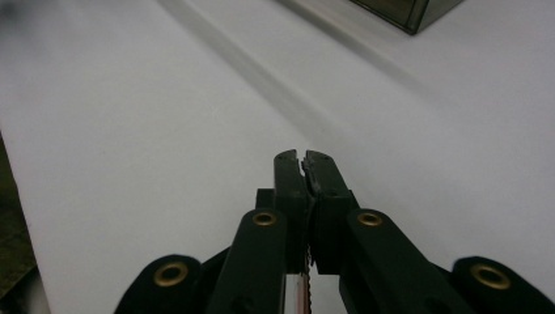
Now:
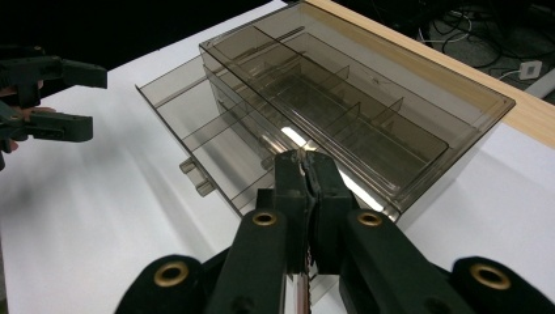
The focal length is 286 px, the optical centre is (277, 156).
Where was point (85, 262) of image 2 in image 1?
[79, 57]
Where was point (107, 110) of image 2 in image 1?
out of view
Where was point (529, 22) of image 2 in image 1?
out of view
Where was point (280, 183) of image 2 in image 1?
on the gripper
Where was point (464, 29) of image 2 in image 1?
out of view
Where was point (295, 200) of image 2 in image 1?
on the gripper
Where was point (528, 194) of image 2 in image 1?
out of view
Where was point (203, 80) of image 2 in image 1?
out of view
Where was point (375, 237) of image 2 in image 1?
on the gripper
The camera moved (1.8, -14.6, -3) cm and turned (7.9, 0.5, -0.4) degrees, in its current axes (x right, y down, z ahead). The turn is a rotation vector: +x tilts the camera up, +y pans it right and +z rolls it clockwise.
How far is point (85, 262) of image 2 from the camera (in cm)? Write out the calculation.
In image 1: (79, 57)
Lens distortion: small
Corrected for the turn = (79, 57) rotated by (-7.9, -0.5, 0.4) degrees = (83, 98)
Disparity in y = 98 - 262 = -164 px
Pixels from centre = 98 - 156 = -58 px
Depth = (focal length × move down - pixels from centre × move ahead) / disparity = (286 × (-14.6) - (-58) × (-3)) / (-164) = (-4175.6 - 174) / (-164) = -4349.6 / (-164) = 26.5 cm
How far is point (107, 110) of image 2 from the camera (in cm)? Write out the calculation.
In image 1: out of view, so can't triangulate
Depth ≈ 38.4 cm
